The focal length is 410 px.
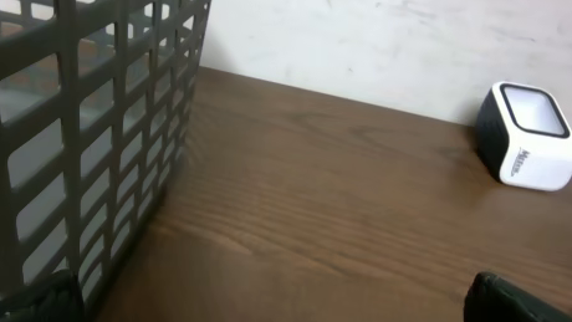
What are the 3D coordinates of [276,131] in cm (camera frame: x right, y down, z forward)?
(-1.2, -3.7, 49.6)

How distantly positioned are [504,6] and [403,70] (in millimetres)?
145

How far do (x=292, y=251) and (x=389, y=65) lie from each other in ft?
1.17

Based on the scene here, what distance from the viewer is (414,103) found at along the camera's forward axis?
0.61 meters

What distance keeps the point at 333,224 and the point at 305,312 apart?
10.3 cm

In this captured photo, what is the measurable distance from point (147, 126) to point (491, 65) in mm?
517

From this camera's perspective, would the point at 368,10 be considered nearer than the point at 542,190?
No

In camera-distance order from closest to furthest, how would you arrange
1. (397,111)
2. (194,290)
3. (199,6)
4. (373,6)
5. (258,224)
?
(199,6) < (194,290) < (258,224) < (373,6) < (397,111)

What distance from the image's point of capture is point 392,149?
513mm

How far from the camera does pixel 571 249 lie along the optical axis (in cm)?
41.2

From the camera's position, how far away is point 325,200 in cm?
40.2

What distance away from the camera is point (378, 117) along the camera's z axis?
0.58 metres

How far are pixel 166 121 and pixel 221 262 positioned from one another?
0.413ft

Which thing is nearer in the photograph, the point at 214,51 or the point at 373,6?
the point at 373,6

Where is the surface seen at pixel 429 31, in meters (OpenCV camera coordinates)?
(0.195, -0.176, 0.552)

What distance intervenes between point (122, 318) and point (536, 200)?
0.45 metres

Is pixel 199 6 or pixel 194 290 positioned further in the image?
pixel 194 290

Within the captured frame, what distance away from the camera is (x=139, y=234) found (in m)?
0.32

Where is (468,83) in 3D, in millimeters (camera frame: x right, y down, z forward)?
(260, -110, 583)

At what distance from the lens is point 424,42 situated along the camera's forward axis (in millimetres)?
561

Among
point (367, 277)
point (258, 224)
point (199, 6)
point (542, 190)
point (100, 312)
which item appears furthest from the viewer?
point (542, 190)

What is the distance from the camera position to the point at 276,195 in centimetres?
39.5

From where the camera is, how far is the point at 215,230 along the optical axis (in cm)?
34.1
